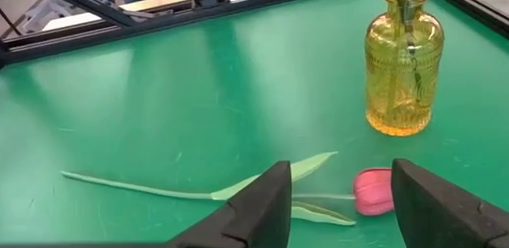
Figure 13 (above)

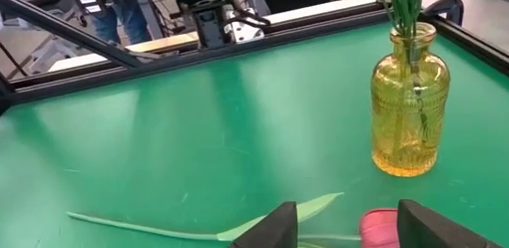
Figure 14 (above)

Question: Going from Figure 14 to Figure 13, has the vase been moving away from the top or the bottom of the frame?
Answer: the bottom

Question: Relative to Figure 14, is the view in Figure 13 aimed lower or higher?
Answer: lower

